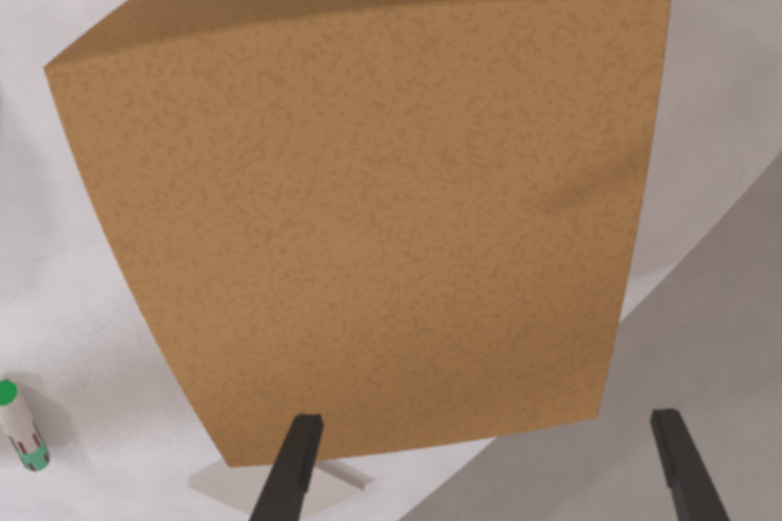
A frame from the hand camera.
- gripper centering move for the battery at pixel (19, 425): left by 26.6cm, down by 12.5cm
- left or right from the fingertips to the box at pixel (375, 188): left
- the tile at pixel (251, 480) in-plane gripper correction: left by 14.5cm, down by 20.3cm
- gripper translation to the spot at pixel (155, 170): left by 8.4cm, up by 4.8cm, forward by 3.4cm
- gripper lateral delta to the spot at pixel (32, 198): left by 19.1cm
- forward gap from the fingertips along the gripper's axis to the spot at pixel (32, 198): 9.0cm
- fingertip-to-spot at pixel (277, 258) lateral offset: left by 5.8cm
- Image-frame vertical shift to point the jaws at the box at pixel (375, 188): up
